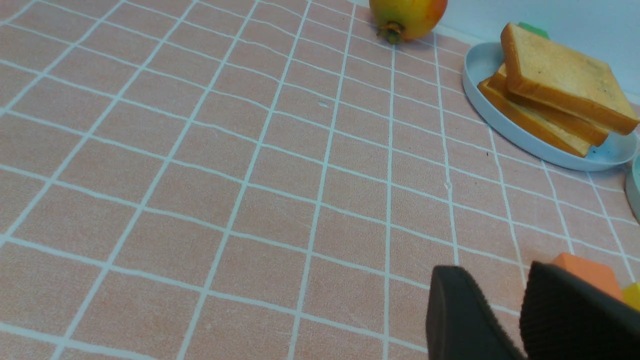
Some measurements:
camera to the spot at [141, 316] longer than camera to the spot at [594, 246]?
Answer:
No
Could you estimate how far the spot at [317, 65] is from the camera in inches?
Answer:
15.9 inches
Which is nearest the camera out of the spot at [351, 330] and the spot at [219, 20]?
Answer:
The spot at [351, 330]
Tell me the distance between the camera and the spot at [395, 290]. Report lengths in inches.
Answer:
10.4 inches
What's the range from the camera to the spot at [120, 146] in inches?
Answer:
10.3 inches
